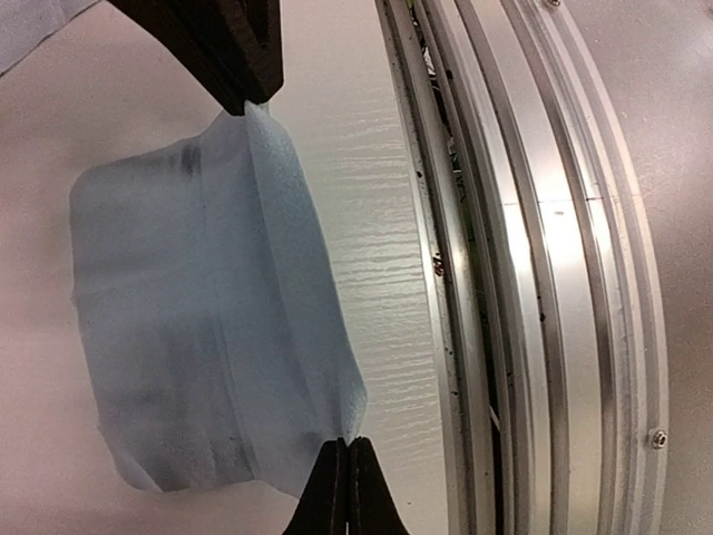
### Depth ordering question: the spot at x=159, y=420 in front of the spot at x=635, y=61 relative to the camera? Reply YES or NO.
YES

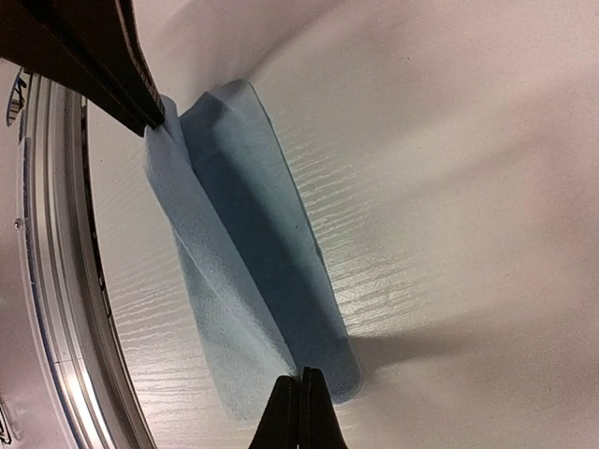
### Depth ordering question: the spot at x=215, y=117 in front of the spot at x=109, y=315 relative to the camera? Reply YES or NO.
YES

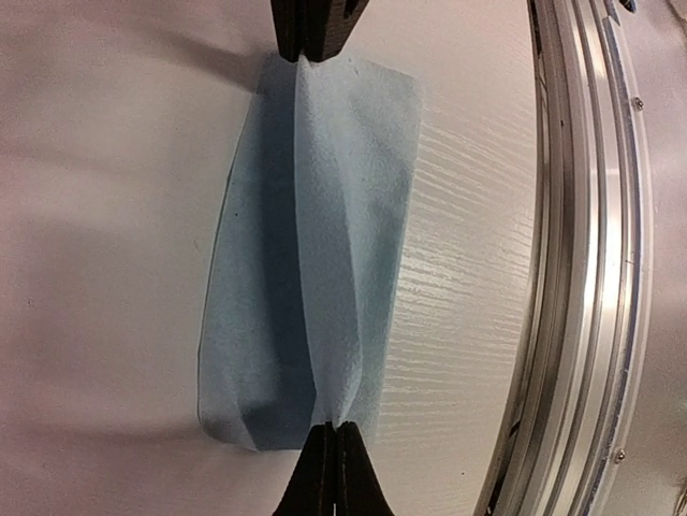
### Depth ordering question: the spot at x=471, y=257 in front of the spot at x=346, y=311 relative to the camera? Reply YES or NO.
NO

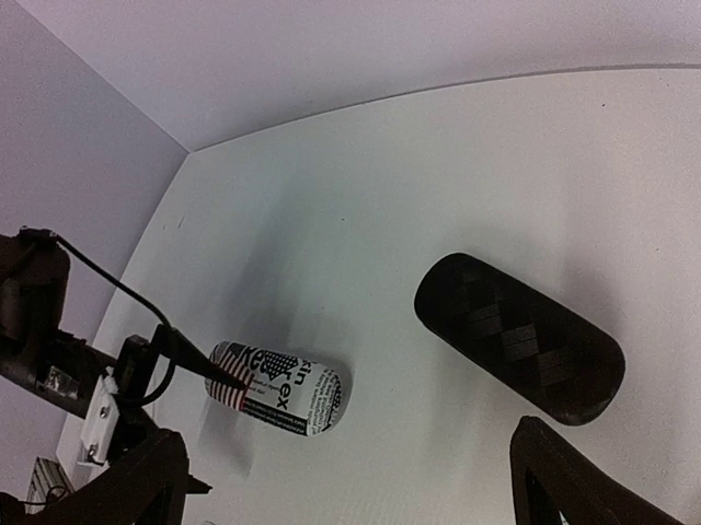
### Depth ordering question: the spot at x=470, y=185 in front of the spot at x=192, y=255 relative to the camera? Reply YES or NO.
YES

